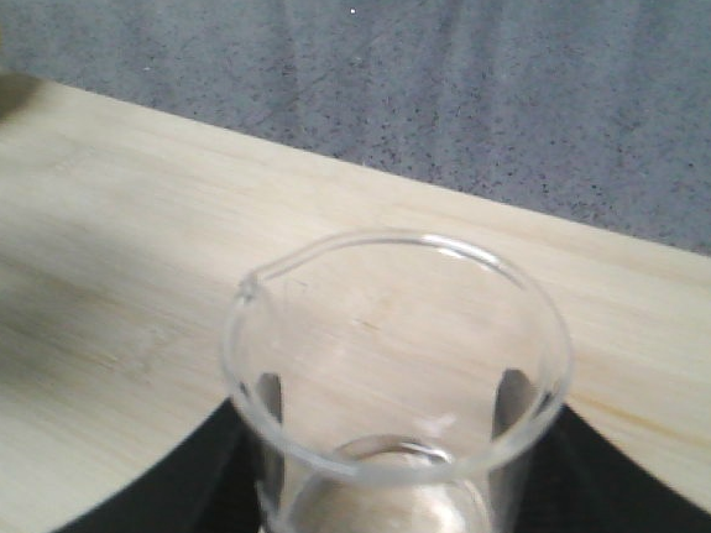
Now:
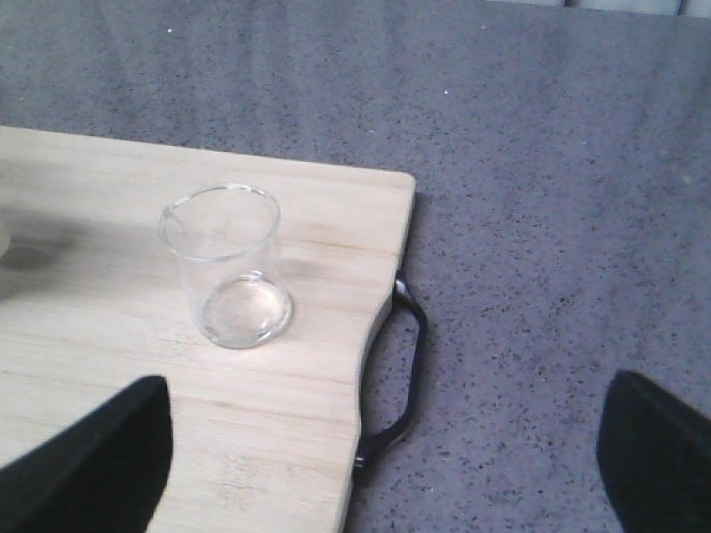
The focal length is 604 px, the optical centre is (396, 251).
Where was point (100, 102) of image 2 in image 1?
[241, 84]
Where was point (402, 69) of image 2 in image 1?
[687, 89]
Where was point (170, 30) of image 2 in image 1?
[353, 10]
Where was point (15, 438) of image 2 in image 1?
out of view
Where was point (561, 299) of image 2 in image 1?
out of view
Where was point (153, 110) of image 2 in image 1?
[307, 103]
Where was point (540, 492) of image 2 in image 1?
out of view
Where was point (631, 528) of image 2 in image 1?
on the gripper
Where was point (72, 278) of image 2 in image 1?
[77, 370]
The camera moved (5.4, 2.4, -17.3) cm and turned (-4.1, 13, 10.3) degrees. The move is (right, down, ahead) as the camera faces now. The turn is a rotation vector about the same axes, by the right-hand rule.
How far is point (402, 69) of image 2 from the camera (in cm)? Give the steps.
In image 1: (687, 89)
Lens distortion: small
Corrected for the turn = (687, 89) rotated by (4.1, -13, -10.3) degrees = (503, 20)
Parallax in x = 503 - 402 = 101 px
Pixels from centre = 503 - 396 = 107 px
Depth = (focal length * move right - pixels from centre * move ahead) / parallax = (604 * 5.4 - 107 * (-17.3)) / 101 = (3261.6 - (-1851.1)) / 101 = 5112.7 / 101 = 50.6 cm
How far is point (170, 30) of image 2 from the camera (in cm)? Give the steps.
In image 1: (353, 10)
Lens distortion: small
Corrected for the turn = (353, 10) rotated by (4.1, -13, -10.3) degrees = (156, -30)
Parallax in y = -30 - 30 = -60 px
Pixels from centre = -30 - 251 = -281 px
Depth = (focal length * move down - pixels from centre * move ahead) / parallax = (604 * 2.4 - (-281) * (-17.3)) / (-60) = (1449.6 - 4861.3) / (-60) = -3411.7 / (-60) = 56.9 cm
